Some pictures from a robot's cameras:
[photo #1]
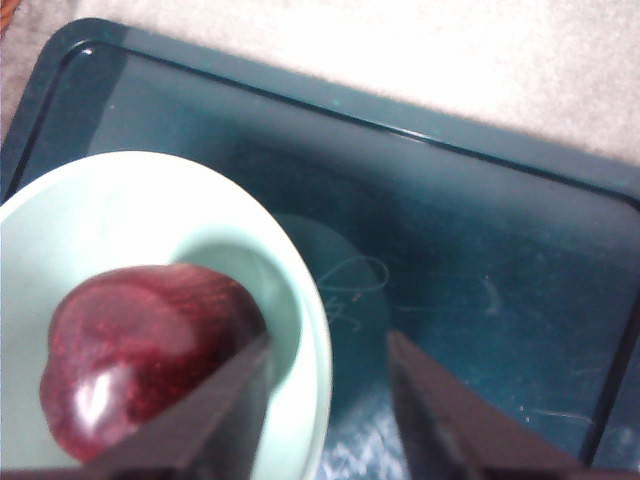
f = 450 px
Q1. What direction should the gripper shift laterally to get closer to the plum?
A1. left

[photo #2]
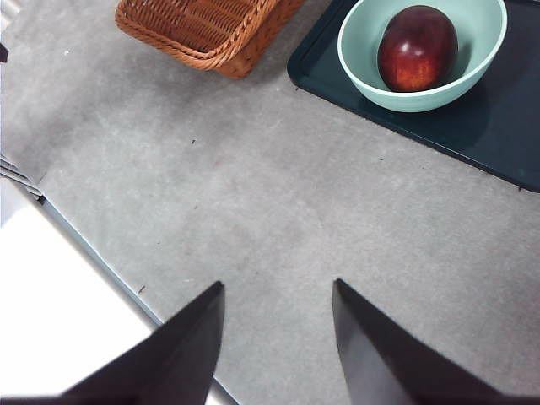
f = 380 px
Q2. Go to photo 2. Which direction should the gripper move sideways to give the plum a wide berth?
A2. left

